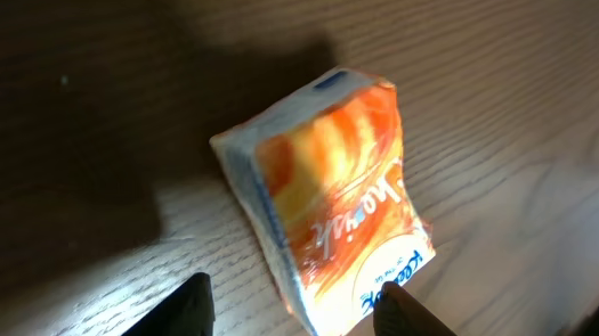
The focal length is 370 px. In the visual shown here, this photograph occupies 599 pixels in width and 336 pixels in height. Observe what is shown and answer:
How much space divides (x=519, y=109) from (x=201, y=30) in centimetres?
18.5

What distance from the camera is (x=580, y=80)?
0.248m

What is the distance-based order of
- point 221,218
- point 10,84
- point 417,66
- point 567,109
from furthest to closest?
point 567,109 > point 417,66 > point 221,218 > point 10,84

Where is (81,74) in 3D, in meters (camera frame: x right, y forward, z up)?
(-0.052, 0.087, 0.022)

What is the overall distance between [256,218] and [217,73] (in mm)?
43

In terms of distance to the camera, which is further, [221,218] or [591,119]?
[591,119]

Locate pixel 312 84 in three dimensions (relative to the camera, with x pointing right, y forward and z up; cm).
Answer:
(0.4, 11.2, 2.5)

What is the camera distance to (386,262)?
0.117 meters

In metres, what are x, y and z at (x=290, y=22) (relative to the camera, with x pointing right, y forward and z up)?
(-0.003, 0.116, 0.046)

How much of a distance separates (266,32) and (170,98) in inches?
1.40

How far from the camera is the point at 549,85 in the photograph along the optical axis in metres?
0.224

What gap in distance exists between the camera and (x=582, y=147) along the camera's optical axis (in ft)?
0.890

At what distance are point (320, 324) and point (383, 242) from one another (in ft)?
0.102

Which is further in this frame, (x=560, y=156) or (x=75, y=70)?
(x=560, y=156)

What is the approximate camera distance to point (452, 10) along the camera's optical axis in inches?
6.29

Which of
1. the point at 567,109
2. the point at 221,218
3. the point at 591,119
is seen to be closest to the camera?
the point at 221,218

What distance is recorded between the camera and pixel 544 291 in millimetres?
286

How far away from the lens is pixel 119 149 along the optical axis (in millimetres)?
95

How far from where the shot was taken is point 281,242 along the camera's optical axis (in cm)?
9.5

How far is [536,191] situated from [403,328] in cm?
21.8

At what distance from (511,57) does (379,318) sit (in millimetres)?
167

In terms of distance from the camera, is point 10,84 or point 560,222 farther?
point 560,222

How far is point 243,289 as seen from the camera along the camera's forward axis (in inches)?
4.93
